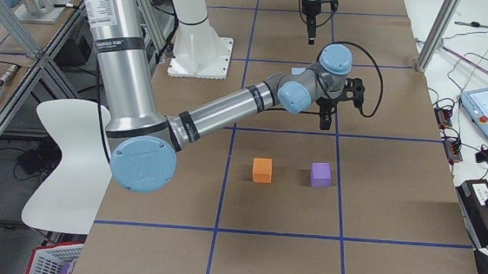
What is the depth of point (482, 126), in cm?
135.6
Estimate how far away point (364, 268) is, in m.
0.954
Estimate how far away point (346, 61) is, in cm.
74.4
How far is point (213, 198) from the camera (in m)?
1.081
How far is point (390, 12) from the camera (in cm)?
169.7
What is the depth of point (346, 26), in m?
1.626
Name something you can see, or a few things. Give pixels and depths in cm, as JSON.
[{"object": "long grabber stick", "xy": [451, 52], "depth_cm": 165.1}, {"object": "orange foam block", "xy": [262, 167], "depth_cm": 107.6}]
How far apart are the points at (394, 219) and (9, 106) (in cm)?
161.9
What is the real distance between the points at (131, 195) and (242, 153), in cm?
40.4
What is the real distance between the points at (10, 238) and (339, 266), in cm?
180.1
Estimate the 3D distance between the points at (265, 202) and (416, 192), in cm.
51.3
